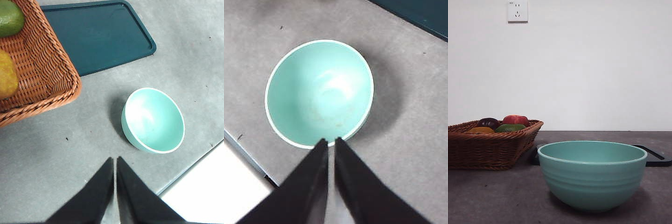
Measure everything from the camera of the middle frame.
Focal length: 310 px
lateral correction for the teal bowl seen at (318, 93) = left
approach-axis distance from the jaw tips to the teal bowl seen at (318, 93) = 0.243m
